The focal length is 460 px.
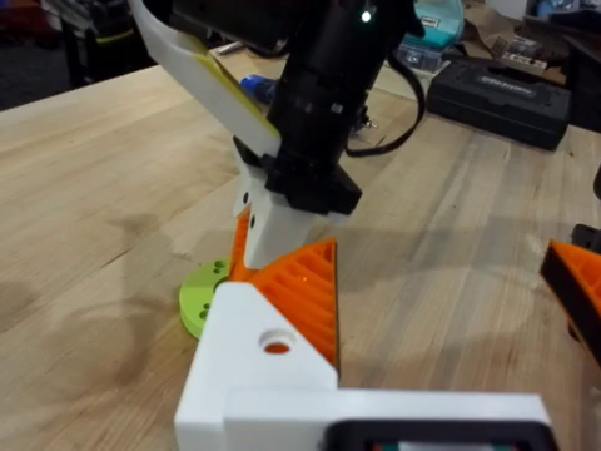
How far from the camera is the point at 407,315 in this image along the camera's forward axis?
38.8 centimetres

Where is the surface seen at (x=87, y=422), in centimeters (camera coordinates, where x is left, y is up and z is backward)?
(13.1, -12.1, -29.0)

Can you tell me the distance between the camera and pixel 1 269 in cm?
38.8

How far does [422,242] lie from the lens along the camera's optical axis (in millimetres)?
475

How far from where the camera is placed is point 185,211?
479mm

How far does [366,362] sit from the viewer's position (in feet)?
1.13

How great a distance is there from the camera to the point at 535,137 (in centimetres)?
70.5

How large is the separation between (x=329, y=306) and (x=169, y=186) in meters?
0.41

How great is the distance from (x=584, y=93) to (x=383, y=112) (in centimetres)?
61.0

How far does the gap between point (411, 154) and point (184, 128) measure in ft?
1.03

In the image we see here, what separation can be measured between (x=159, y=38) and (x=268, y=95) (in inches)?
18.32

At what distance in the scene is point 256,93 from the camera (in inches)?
27.84

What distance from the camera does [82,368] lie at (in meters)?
0.32

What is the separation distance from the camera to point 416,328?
37.5cm

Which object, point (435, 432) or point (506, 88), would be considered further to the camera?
point (506, 88)

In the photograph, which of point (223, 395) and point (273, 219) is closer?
point (223, 395)

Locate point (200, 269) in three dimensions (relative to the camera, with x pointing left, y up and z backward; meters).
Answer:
(0.081, -0.036, -0.379)

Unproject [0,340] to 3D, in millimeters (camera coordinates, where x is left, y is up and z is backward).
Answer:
(208, -80, -333)

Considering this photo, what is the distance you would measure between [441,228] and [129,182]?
0.35 meters

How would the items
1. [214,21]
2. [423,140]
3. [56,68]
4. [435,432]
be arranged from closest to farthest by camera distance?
1. [435,432]
2. [214,21]
3. [423,140]
4. [56,68]

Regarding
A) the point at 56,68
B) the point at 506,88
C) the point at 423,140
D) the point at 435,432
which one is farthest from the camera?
the point at 56,68

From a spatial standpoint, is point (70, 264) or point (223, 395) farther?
point (70, 264)

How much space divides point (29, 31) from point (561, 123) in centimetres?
311.9
